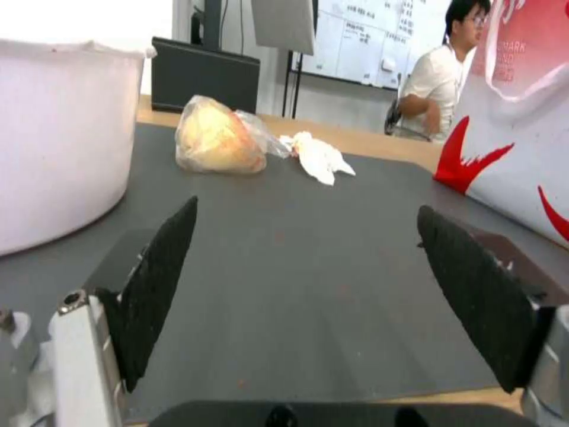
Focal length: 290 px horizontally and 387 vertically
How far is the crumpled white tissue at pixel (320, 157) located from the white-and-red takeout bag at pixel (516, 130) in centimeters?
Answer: Taking depth into account, the crumpled white tissue at pixel (320, 157) and the white-and-red takeout bag at pixel (516, 130) are 23.7 centimetres apart.
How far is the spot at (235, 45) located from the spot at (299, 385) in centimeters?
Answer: Taking depth into account, the spot at (235, 45) and the spot at (299, 385) are 296.5 centimetres apart.
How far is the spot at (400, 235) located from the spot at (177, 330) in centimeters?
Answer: Taking depth into account, the spot at (400, 235) and the spot at (177, 330) are 21.4 centimetres apart.
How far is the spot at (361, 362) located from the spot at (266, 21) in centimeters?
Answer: Taking depth into account, the spot at (361, 362) and the spot at (266, 21) are 196.6 centimetres apart.
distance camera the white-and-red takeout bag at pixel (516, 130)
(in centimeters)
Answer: The range from the camera to the white-and-red takeout bag at pixel (516, 130) is 34.4 centimetres.
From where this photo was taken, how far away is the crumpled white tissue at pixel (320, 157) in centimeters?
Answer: The crumpled white tissue at pixel (320, 157) sits 37.2 centimetres from the camera.
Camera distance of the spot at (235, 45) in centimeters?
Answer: The spot at (235, 45) has a depth from the camera of 276.2 centimetres.
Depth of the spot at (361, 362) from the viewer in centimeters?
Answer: The distance between the lens and the spot at (361, 362) is 14.9 centimetres.
